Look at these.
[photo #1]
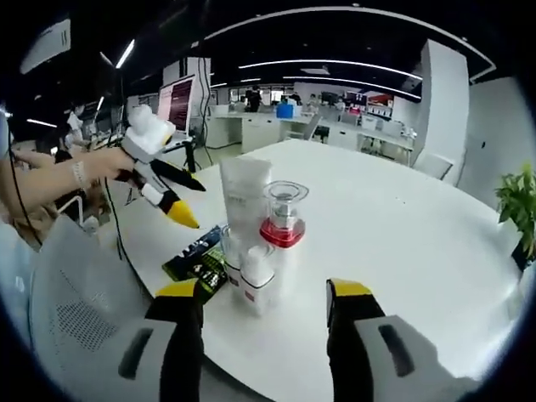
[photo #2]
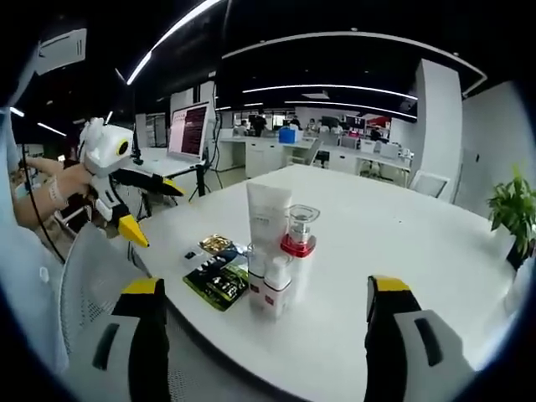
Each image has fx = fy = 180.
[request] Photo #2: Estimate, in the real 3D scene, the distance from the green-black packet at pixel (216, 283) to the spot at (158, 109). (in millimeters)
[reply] Around 5620 mm, point to point.
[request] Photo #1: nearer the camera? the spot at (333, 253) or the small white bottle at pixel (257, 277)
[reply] Pretty sure it's the small white bottle at pixel (257, 277).
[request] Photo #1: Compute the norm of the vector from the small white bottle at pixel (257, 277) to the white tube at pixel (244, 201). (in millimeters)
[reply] I'd say 75 mm.
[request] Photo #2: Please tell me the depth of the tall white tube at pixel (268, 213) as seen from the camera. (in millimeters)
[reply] Estimated at 217 mm.
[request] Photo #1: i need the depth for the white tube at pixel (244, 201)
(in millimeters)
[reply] It's roughly 180 mm from the lens.
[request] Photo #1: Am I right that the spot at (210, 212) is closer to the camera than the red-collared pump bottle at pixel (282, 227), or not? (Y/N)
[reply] N.
